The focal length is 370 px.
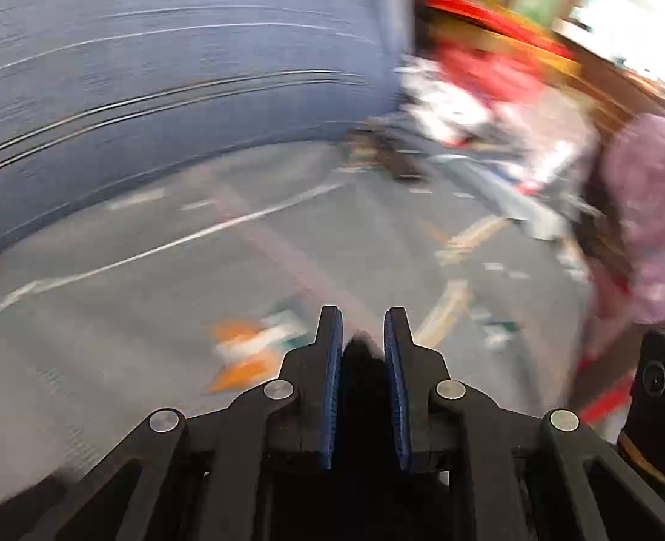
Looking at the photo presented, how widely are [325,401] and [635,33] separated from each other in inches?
71.62

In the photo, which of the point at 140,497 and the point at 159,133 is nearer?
the point at 140,497

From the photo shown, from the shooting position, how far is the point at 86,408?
7.75 inches

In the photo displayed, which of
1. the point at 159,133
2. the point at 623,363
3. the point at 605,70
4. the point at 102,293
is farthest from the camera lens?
the point at 605,70

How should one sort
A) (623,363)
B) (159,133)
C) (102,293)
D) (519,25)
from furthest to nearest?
(519,25), (623,363), (159,133), (102,293)

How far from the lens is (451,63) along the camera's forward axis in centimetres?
69.2

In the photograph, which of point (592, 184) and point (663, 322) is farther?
point (592, 184)

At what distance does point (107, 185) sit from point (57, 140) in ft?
0.264

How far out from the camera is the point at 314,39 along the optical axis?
0.459m

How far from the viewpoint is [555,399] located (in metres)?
0.325

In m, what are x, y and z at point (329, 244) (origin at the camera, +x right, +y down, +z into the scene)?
(-0.003, -0.027, 0.382)

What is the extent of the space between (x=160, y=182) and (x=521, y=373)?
43.6 cm

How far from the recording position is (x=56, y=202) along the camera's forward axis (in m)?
0.291

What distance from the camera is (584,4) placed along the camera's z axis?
3.056 feet

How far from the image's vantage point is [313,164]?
493mm

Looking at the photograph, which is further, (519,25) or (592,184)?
(592,184)

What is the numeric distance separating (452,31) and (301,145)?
49.5cm

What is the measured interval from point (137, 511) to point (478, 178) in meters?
0.619

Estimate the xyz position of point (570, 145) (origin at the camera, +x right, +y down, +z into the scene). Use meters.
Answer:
(0.468, -0.238, 0.595)

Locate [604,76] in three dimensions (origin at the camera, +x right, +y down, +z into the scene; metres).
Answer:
(0.982, -0.682, 0.943)

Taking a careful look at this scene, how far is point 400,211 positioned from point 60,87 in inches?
16.21

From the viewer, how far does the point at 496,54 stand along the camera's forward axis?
0.621m

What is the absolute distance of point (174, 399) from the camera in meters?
0.227
